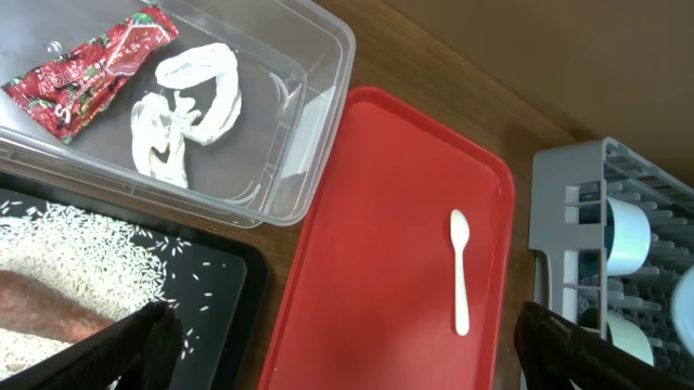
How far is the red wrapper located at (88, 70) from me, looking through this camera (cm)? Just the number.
28.1
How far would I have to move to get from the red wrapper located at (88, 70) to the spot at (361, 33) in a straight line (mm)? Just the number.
293
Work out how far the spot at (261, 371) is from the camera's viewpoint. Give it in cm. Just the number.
32.3
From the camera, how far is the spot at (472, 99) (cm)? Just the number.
51.4
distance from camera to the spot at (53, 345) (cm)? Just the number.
25.3
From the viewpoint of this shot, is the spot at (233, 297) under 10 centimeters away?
No
